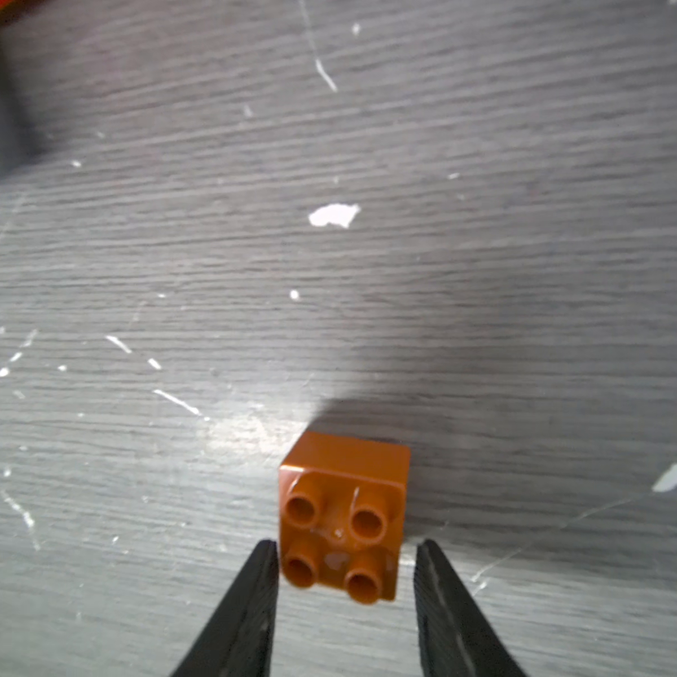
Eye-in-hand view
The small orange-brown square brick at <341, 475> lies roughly 2.2 centimeters from the fingertips.
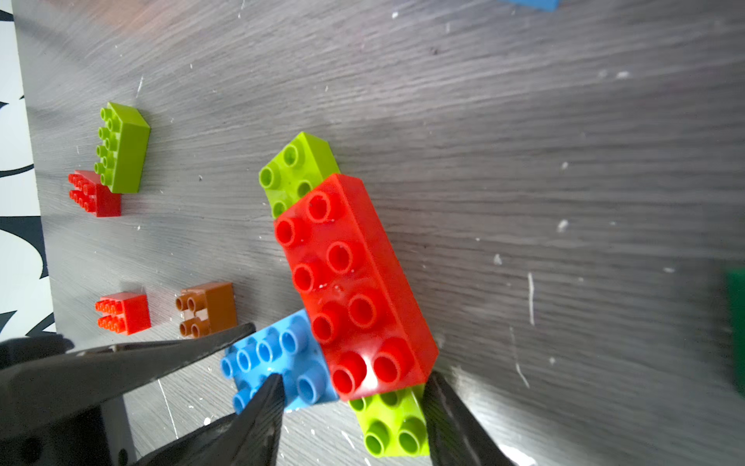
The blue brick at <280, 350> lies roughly 3.3 centimeters from the fingertips.
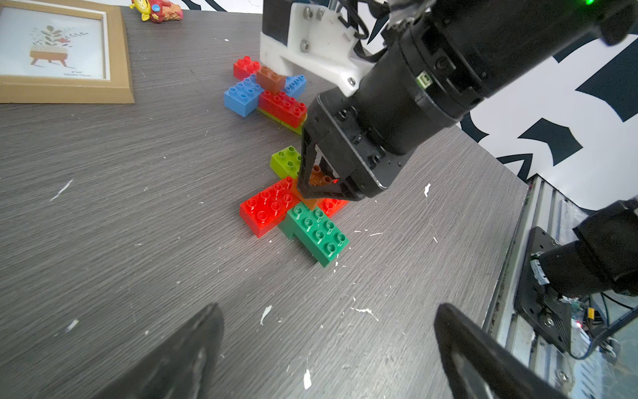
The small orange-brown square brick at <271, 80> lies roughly 30.4 centimeters from the fingertips.
